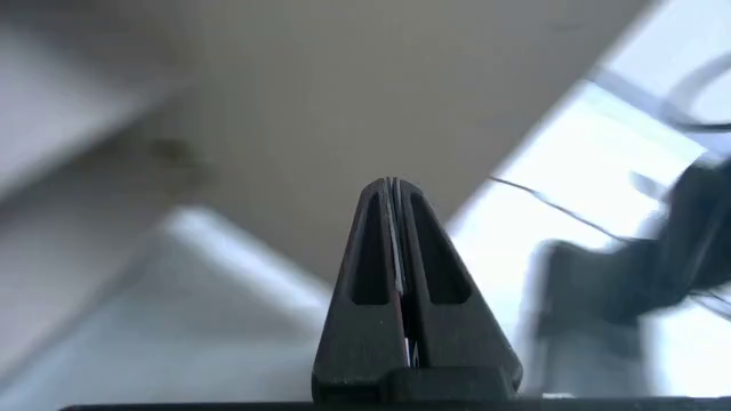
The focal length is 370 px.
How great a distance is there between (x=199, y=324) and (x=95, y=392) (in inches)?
6.97

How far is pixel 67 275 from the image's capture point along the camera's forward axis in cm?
54.4

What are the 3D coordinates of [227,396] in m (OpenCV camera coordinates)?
(-0.236, 0.328, 0.639)

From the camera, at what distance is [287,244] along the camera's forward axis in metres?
0.694

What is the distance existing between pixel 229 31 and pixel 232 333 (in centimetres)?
52.9

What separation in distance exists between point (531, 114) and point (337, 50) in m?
0.231

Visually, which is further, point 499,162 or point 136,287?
point 136,287

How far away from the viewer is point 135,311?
26.10 inches

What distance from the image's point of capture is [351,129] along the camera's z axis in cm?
48.5

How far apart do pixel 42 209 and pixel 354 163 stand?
0.499 metres

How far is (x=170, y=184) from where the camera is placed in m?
0.650

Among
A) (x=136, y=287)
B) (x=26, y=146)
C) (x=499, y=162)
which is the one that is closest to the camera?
(x=26, y=146)

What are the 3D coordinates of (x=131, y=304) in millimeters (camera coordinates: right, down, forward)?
(-420, 174, 668)

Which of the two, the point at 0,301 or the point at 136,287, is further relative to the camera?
the point at 136,287

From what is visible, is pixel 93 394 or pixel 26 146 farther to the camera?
pixel 93 394

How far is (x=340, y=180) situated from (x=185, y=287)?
1.321ft

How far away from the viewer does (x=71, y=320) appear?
2.026ft

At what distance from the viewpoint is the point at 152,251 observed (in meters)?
0.734

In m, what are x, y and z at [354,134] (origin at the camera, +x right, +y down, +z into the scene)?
(-0.012, -0.097, 0.488)

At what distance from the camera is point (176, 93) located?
0.502 meters

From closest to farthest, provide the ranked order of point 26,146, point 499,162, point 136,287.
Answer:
point 26,146 → point 499,162 → point 136,287

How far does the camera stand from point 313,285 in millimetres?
818

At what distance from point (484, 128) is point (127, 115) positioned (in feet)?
1.416
